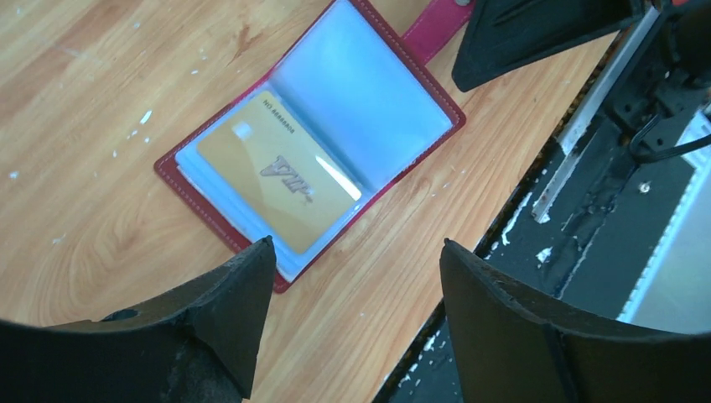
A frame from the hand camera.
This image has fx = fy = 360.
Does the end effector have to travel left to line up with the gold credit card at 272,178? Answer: yes
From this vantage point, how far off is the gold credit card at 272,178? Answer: Estimated at 21.0cm.
